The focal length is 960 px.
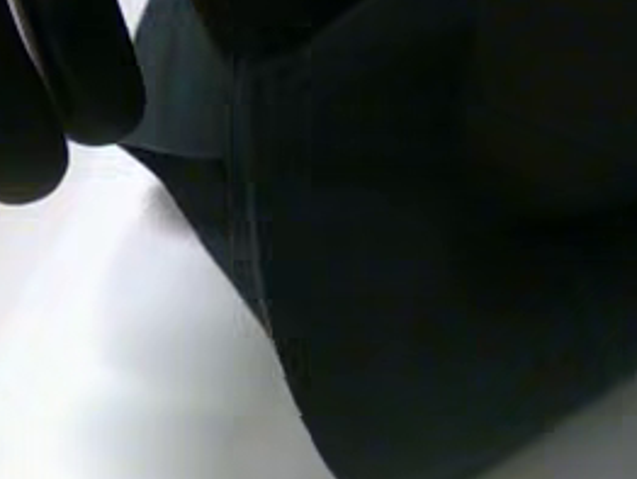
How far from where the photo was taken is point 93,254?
30.5 centimetres

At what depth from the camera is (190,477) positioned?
18.6cm

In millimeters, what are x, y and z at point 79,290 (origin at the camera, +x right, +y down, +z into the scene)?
(-77, 16, 299)

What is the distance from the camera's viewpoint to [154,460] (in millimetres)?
200

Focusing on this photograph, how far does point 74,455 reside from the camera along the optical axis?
23.1 cm

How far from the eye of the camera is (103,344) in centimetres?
25.7

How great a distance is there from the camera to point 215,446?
0.611 ft

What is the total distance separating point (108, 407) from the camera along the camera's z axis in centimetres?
23.1

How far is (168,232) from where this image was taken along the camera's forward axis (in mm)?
267

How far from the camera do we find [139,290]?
0.258m

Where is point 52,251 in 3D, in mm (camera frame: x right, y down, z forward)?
(-99, 5, 347)
